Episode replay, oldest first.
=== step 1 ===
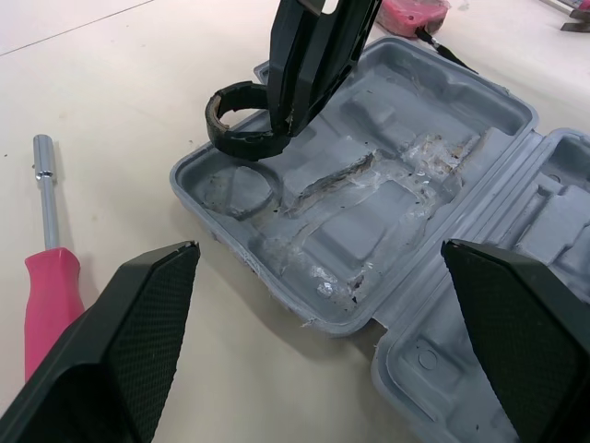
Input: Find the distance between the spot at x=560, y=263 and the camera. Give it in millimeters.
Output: 192 millimeters
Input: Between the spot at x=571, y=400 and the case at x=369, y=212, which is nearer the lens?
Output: the spot at x=571, y=400
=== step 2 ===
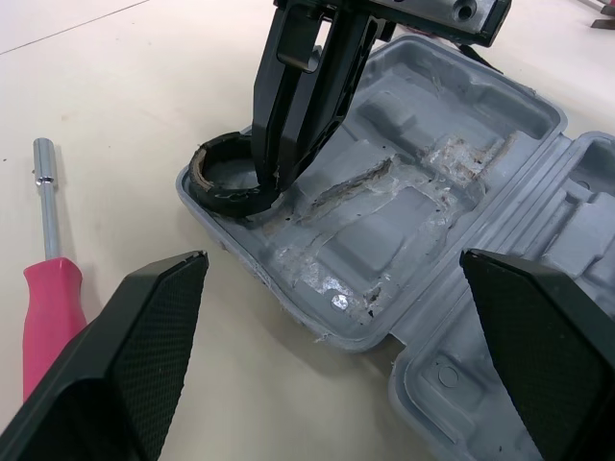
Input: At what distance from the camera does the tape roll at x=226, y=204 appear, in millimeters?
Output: 170 millimeters
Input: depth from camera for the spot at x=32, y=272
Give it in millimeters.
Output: 165 millimeters
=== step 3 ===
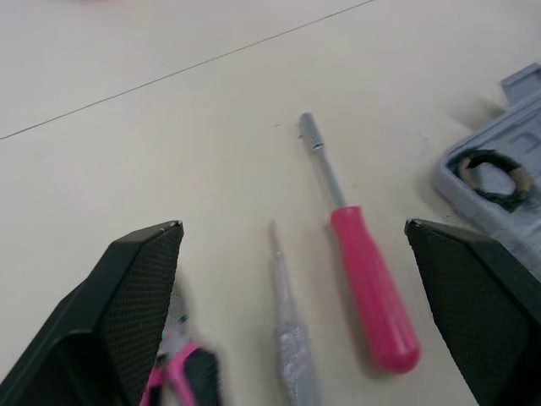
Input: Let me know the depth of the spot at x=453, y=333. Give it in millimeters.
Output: 77 millimeters
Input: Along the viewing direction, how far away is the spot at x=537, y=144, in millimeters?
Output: 238 millimeters
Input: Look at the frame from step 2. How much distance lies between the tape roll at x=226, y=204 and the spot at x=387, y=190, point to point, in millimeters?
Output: 92 millimeters
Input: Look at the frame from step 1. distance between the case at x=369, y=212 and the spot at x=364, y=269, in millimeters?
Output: 35 millimeters
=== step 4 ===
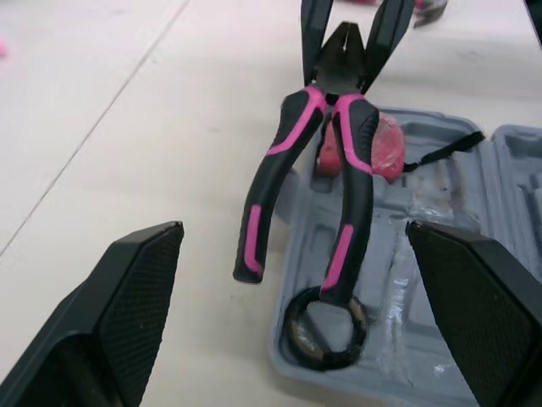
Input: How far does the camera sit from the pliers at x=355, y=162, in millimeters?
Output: 150 millimeters
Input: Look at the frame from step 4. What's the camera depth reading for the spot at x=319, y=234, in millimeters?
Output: 223 millimeters
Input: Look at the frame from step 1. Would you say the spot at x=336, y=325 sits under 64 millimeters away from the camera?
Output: no
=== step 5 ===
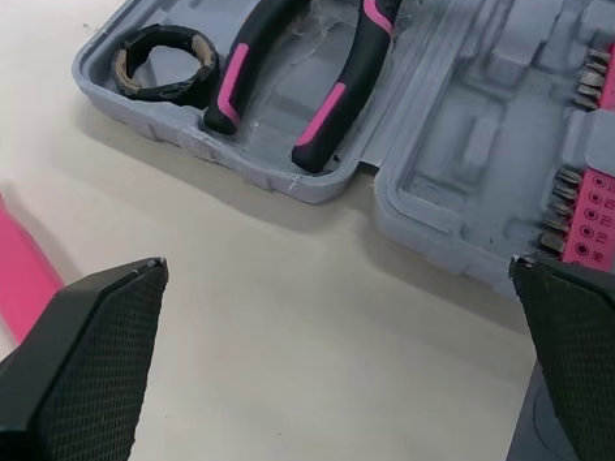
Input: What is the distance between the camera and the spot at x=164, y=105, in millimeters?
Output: 211 millimeters
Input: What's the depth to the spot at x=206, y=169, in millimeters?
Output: 218 millimeters
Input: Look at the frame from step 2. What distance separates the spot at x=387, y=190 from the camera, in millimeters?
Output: 213 millimeters
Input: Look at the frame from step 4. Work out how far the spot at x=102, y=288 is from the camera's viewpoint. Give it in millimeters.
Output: 63 millimeters
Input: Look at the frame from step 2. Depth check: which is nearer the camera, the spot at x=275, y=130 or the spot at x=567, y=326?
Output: the spot at x=567, y=326
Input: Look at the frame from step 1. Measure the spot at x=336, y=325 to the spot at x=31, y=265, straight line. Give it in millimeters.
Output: 139 millimeters
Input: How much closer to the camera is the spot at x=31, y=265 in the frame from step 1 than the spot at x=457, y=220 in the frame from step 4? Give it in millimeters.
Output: 57 millimeters
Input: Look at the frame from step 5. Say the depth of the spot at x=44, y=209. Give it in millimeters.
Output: 207 millimeters
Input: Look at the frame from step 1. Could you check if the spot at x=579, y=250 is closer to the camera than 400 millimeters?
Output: yes
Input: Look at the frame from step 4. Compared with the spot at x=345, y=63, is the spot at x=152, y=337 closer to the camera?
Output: yes
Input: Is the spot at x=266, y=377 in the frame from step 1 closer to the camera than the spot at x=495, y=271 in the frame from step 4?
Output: no
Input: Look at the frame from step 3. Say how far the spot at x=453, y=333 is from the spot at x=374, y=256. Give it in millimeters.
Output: 112 millimeters
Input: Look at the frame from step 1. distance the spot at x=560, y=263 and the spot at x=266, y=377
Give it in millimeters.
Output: 165 millimeters
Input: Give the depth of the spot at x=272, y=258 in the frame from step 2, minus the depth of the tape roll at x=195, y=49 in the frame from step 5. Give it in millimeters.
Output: -40 millimeters
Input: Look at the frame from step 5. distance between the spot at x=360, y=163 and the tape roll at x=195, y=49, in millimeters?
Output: 87 millimeters
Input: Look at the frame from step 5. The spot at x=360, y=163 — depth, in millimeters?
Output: 216 millimeters
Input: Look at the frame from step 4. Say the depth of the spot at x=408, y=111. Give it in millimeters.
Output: 268 millimeters
